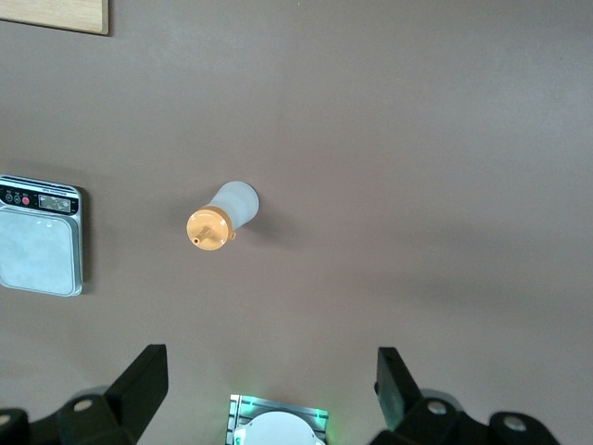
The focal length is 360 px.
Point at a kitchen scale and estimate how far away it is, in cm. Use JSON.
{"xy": [40, 210], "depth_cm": 59.9}
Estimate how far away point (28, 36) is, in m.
0.544
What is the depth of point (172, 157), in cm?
57.9
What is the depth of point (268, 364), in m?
0.679
